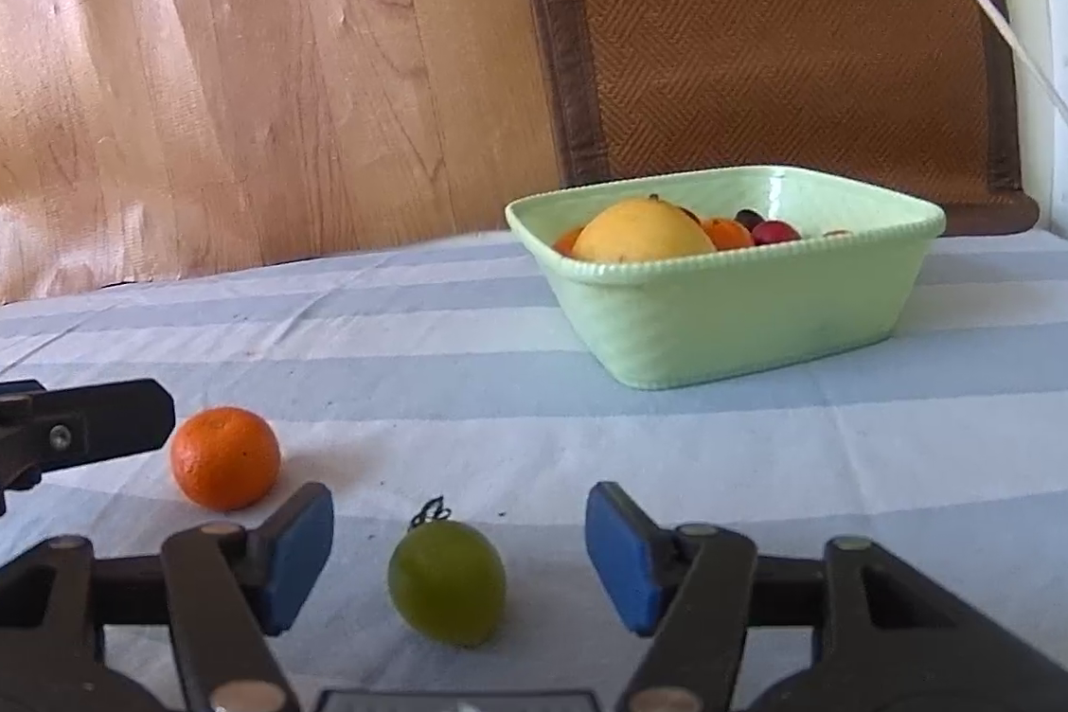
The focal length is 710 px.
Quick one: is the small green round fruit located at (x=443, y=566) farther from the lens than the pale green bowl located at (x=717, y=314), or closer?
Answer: closer
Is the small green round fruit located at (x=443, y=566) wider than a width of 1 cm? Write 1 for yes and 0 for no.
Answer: 1
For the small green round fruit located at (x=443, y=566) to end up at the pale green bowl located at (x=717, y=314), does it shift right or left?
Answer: right
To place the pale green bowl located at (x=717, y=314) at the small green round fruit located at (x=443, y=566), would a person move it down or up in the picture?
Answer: down
